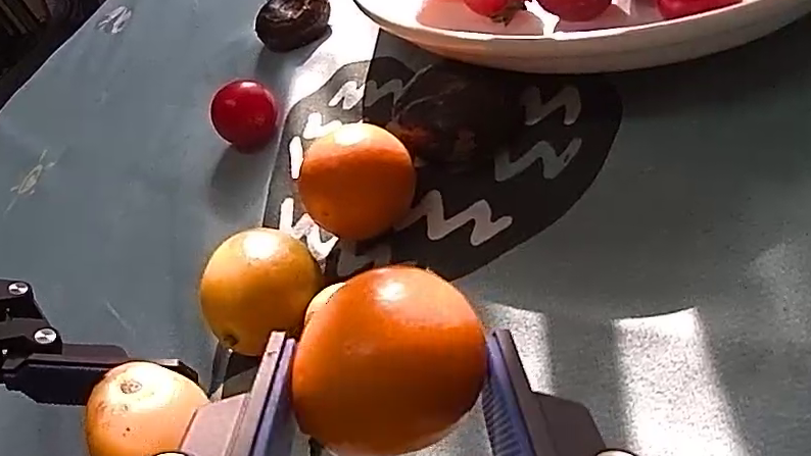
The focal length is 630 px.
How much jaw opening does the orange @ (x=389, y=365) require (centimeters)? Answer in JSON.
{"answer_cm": 3.7}
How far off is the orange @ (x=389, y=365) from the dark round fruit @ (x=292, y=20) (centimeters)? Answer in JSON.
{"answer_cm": 25.3}
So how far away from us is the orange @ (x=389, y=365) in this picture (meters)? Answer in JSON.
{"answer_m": 0.102}
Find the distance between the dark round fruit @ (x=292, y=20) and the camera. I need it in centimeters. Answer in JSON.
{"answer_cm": 31.9}
